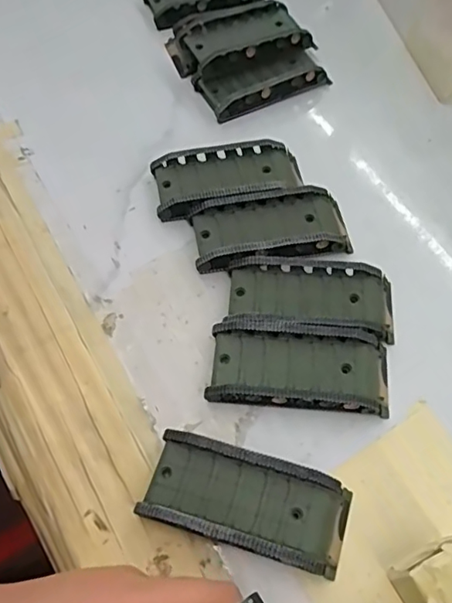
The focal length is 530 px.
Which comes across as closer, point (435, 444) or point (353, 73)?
point (435, 444)

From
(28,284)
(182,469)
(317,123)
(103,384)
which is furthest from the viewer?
(317,123)

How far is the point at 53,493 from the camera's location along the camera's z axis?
10.15 inches

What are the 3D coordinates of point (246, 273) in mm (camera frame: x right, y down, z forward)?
(12, -16, 316)

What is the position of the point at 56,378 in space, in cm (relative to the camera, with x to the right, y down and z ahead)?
(-9.1, 4.1, 28.5)

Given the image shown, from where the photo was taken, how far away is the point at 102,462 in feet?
0.870

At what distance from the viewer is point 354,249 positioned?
1.108ft

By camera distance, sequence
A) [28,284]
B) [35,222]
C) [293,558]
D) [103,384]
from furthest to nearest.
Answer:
[35,222] → [28,284] → [103,384] → [293,558]

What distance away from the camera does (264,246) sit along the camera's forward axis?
31.7 centimetres

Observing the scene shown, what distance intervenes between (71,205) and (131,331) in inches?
4.01

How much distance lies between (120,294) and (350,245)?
0.146 metres

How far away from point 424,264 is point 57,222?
23.6cm

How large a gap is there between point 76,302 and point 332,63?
27.6 centimetres

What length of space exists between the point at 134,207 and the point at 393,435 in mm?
215

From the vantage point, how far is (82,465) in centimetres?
26.3

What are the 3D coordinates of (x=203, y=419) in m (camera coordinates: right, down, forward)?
(-0.012, 0.063, 0.282)

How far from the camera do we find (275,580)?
24.0 cm

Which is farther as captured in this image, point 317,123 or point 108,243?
point 317,123

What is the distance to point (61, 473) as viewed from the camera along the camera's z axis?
261 mm

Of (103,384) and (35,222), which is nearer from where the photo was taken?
(103,384)

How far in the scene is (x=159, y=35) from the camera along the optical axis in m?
0.455

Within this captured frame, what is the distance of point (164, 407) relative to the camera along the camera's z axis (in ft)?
0.939

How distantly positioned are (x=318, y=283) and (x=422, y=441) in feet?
0.346
